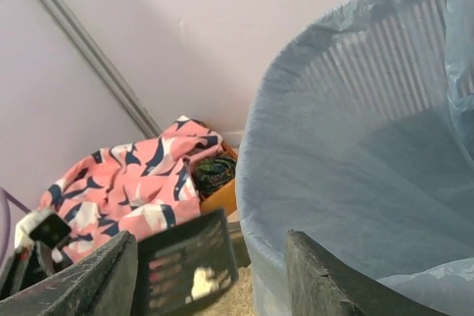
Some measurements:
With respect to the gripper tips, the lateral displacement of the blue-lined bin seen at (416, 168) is 15.4 centimeters to the right.
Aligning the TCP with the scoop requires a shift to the left.
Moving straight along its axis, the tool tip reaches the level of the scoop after 12.1 centimeters.
